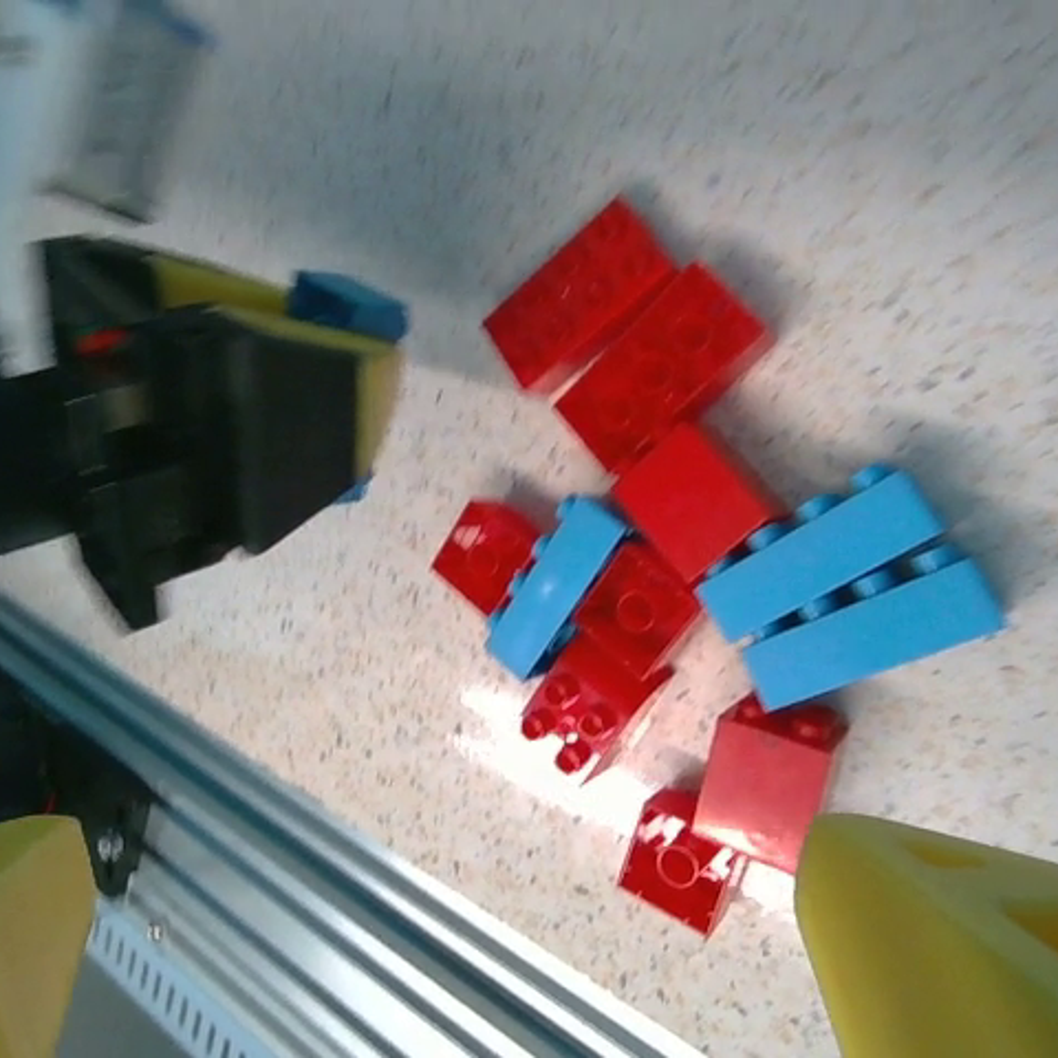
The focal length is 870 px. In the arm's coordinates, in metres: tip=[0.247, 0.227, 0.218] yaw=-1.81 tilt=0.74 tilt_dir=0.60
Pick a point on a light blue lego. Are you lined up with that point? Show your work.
Light blue lego: at (898, 622)
Where the gripper would land if it went straight down: (798, 665)
Error right in the picture ≈ 0.025 m
Error up in the picture ≈ 0.013 m
Picture right, in the arm's axes = (cos(yaw), sin(yaw)) = (cos(-1.81), sin(-1.81)) = (-0.237, -0.972)
Picture up, in the arm's axes = (-sin(yaw), cos(yaw)) = (0.972, -0.237)
Move = error right × picture right + error up × picture up = 0.025 × (-0.237, -0.972) + 0.013 × (0.972, -0.237) = (0.007, -0.027) m
Goal = tip + move = (0.247, 0.227) + (0.007, -0.027) = (0.254, 0.200) m
Length of the move = √(0.007² + (-0.027)²) = 0.028 m
Lined up (within 0.02 m)? 0.028 ≥ 0.02, so no
